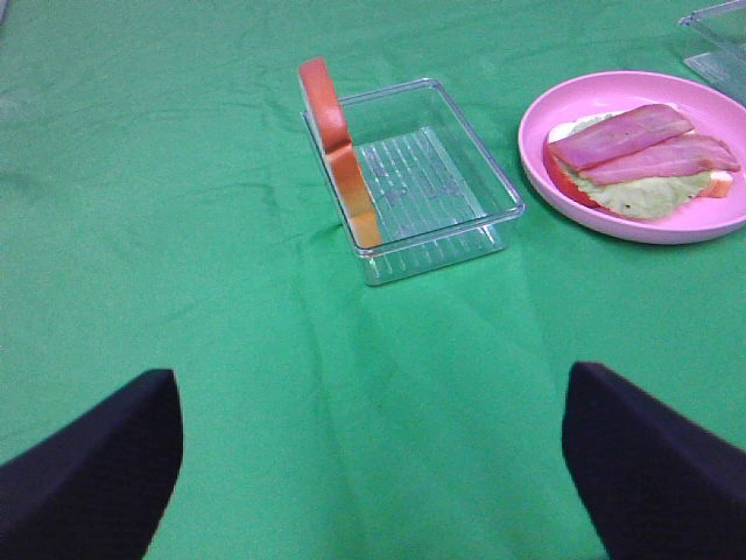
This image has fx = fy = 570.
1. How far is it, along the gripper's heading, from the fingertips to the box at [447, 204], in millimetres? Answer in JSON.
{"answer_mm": 382}
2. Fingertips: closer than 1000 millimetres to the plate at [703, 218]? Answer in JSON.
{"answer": true}
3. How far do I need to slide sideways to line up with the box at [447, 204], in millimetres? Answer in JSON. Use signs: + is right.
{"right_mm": 72}
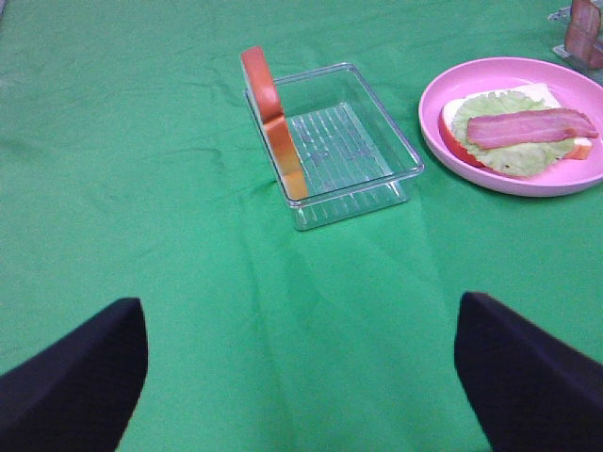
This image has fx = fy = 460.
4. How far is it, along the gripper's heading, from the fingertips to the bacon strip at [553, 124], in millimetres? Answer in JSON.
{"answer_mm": 365}
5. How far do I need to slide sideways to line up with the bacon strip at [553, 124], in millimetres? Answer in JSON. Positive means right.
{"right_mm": 261}
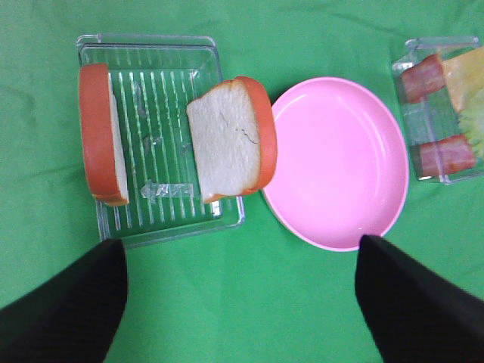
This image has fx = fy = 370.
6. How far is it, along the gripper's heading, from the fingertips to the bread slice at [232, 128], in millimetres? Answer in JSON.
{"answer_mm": 213}
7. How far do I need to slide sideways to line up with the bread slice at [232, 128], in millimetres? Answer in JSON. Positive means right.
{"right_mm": -4}
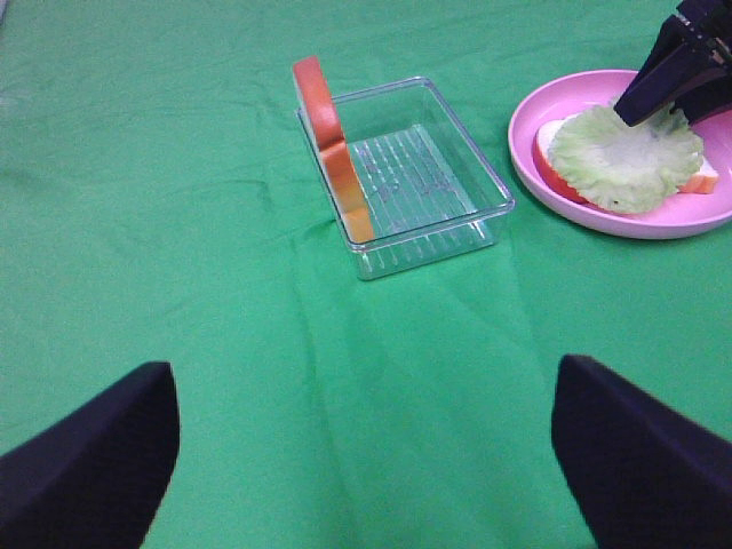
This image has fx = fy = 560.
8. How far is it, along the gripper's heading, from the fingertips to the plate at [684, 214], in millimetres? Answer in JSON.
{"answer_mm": 341}
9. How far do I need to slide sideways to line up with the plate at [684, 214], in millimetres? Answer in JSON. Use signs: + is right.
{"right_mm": 267}
